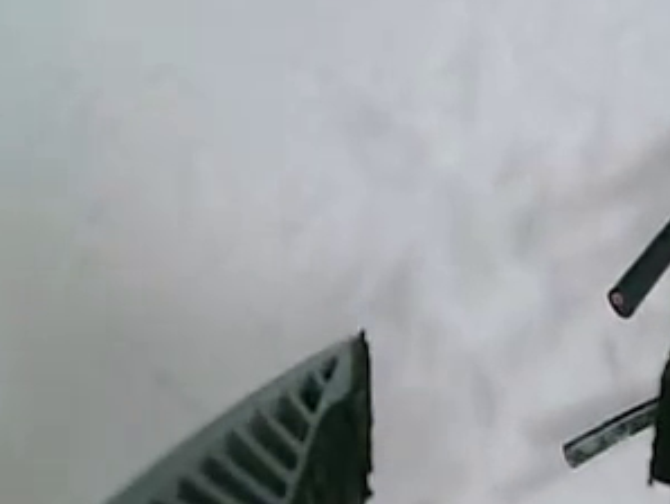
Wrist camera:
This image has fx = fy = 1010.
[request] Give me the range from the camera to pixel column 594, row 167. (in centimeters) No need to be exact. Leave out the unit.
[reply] 23
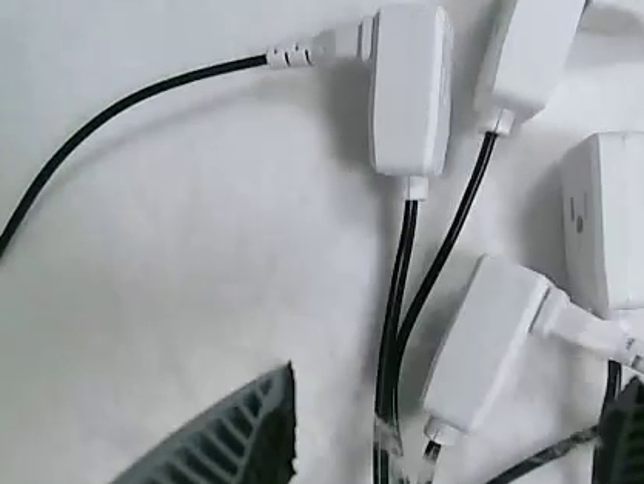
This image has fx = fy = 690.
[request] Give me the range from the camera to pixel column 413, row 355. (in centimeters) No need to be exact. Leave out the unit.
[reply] 22
